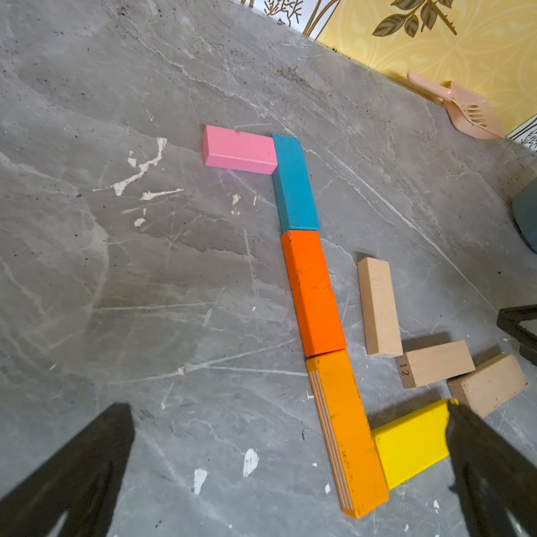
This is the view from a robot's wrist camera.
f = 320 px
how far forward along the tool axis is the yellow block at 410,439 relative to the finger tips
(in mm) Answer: ~79 mm.
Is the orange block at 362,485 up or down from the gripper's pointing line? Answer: Down.
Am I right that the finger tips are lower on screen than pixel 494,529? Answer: No.
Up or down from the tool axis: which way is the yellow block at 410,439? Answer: Down.
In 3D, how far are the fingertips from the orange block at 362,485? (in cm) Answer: ~14.4 cm.
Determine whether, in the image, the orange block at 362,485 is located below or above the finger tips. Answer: Below.
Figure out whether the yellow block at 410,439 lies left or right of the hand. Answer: Right.
